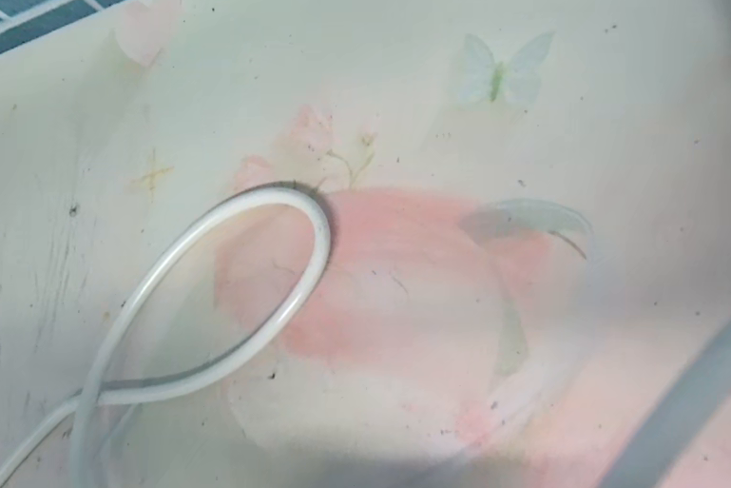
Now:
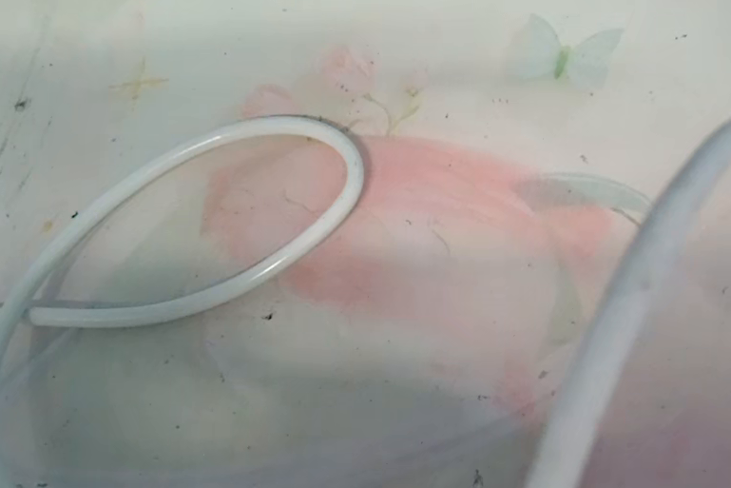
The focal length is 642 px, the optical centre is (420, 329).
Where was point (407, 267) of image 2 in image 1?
[375, 317]
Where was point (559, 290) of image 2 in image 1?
[505, 322]
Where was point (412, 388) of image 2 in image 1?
[387, 429]
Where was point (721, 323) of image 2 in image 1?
[653, 337]
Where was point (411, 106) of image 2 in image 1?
[366, 155]
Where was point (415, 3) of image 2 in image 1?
[364, 45]
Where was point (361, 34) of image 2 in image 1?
[321, 89]
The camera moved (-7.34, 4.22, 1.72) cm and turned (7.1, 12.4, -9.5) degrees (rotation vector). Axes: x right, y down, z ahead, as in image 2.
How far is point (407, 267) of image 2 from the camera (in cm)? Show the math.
In image 1: (375, 317)
Lens distortion: small
Corrected for the turn = (375, 317) rotated by (-7.1, -12.4, 9.5) degrees = (227, 378)
Parallax in x = 227 − 407 = -180 px
Pixels from centre = 227 − 420 = -193 px
Depth = (focal length × move right − pixels from centre × move ahead) ÷ parallax = (642 × (-7.34) − (-193) × 1.72) ÷ (-180) = (-4712.28 − (-331.96)) ÷ (-180) = -4380.32 ÷ (-180) = 24.3 cm
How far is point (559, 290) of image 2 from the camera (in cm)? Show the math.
In image 1: (505, 322)
Lens distortion: small
Corrected for the turn = (505, 322) rotated by (-7.1, -12.4, 9.5) degrees = (359, 404)
Parallax in x = 359 − 559 = -200 px
Pixels from centre = 359 − 420 = -61 px
Depth = (focal length × move right − pixels from centre × move ahead) ÷ parallax = (642 × (-7.34) − (-61) × 1.72) ÷ (-200) = (-4712.28 − (-104.92)) ÷ (-200) = -4607.36 ÷ (-200) = 23.0 cm
